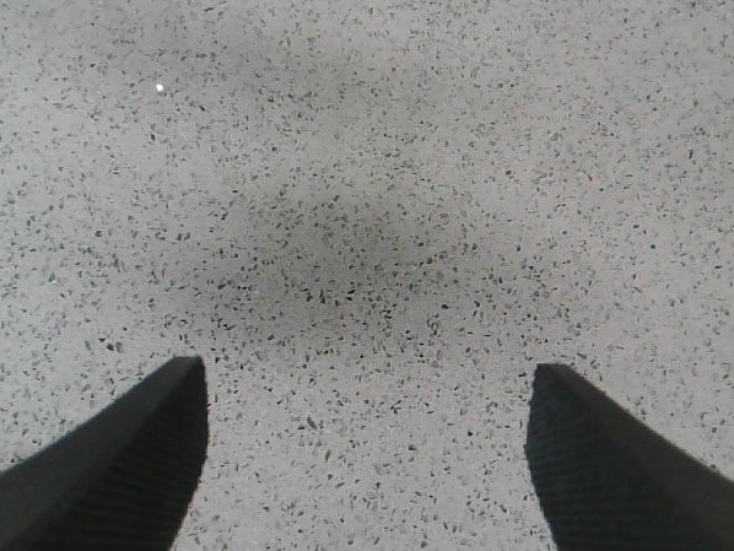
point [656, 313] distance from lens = 26 cm
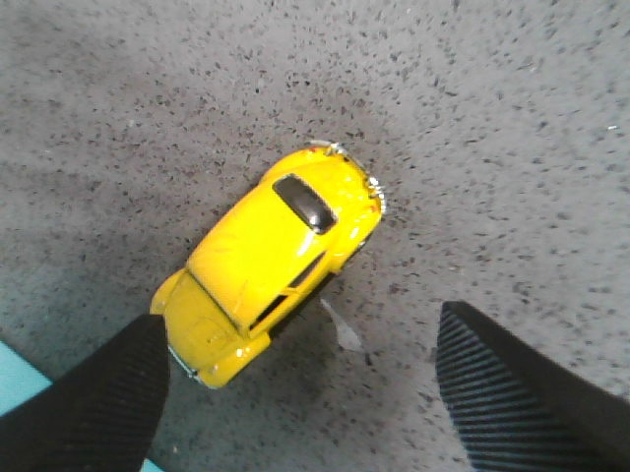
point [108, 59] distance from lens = 24 cm
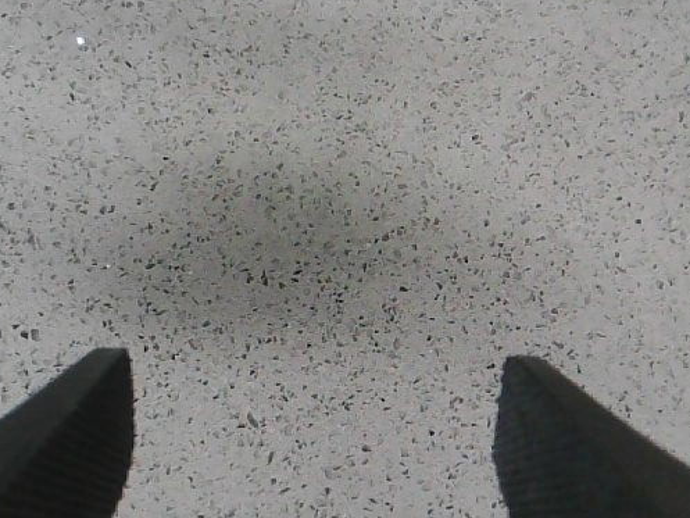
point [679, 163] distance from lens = 28 cm
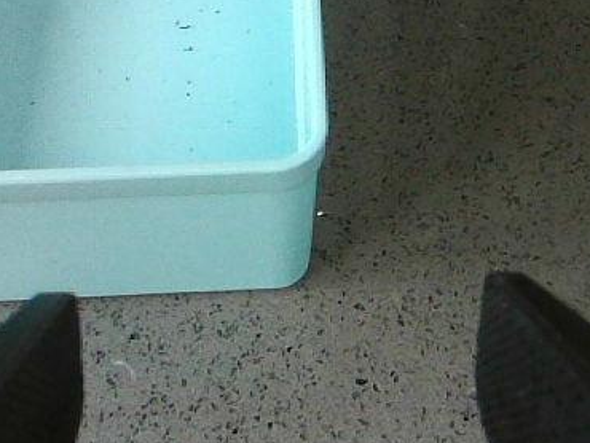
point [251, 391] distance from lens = 29 cm
